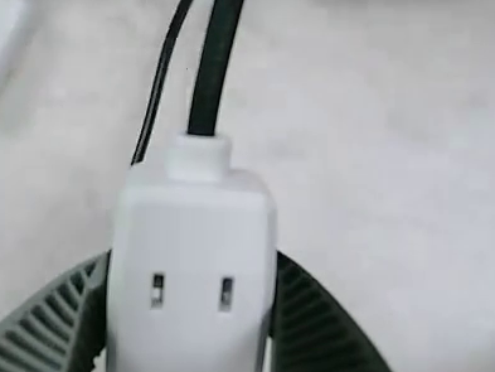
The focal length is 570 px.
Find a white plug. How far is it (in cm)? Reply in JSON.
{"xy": [193, 260], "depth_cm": 10.4}
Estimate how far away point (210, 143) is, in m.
0.105
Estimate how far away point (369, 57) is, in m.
0.190
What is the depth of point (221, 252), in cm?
10.4
